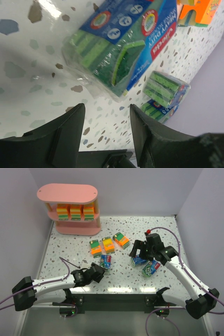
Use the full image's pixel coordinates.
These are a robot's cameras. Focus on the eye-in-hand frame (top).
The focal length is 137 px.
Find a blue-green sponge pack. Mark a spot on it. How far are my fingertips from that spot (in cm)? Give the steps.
Where the fingertips would meet: pixel (106, 107), depth ≈ 14.8 cm
Blue-green sponge pack: pixel (122, 45), depth ≈ 12.4 cm
Forward = object depth − fingertip depth = 12.4 − 14.8 = -2.4 cm
Right of the fingertips ≈ 1.6 cm
Down from the fingertips ≈ -6.0 cm
Total distance = √(forward² + right² + down²) = √((-2.4)² + 1.6² + (-6.0)²) = 6.7 cm
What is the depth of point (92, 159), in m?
0.34
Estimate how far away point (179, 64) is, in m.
0.45
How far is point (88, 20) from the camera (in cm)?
15.1
